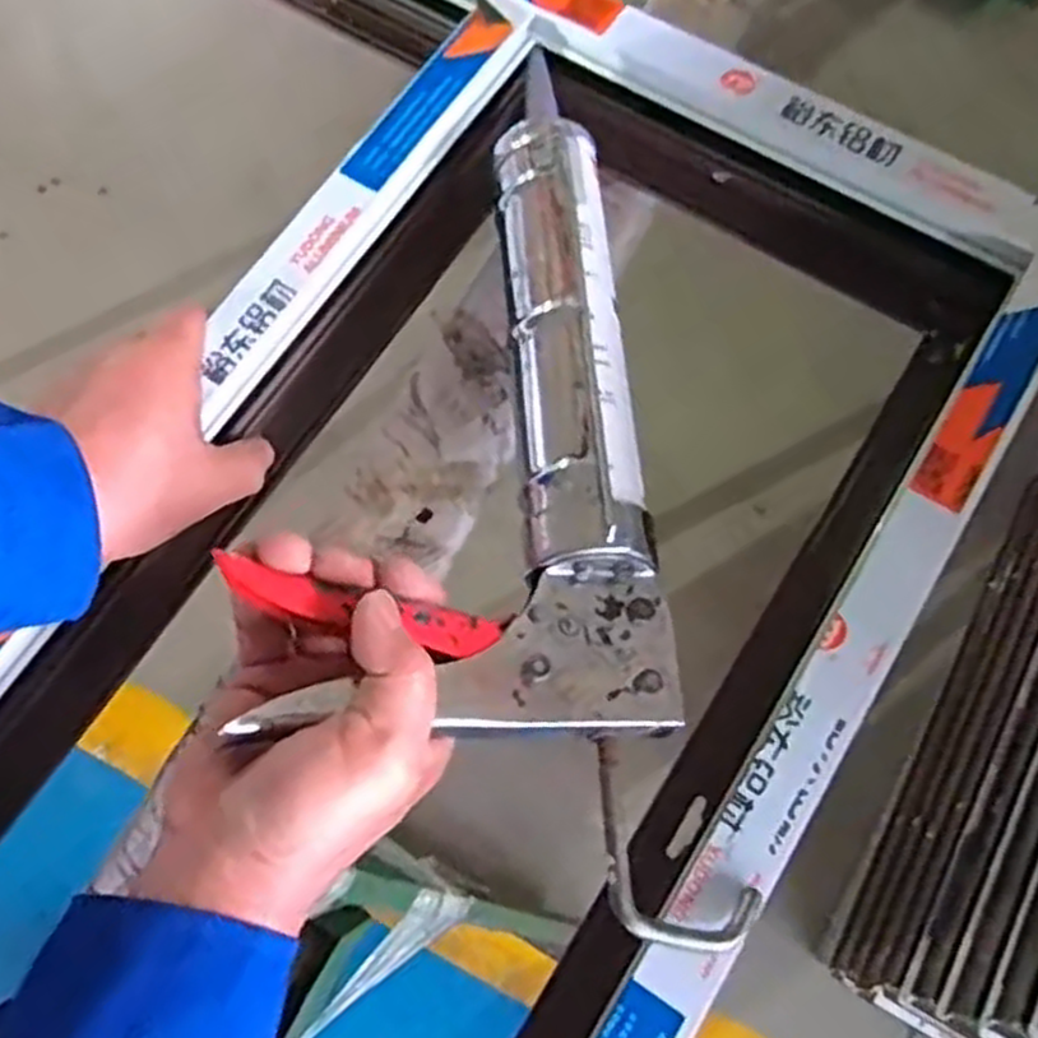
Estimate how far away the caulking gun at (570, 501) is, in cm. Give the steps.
Edges: (530, 56), (724, 952)
Actual span ≈ 37.9 cm
Span in the image = sqrt((724 - 530)^2 + (952 - 56)^2) = 917 px
Focal length ≈ 950 px
Distance from the camera = focal length * actual span / span in the image = 950 * 37.9 / 917 = 39.3 cm
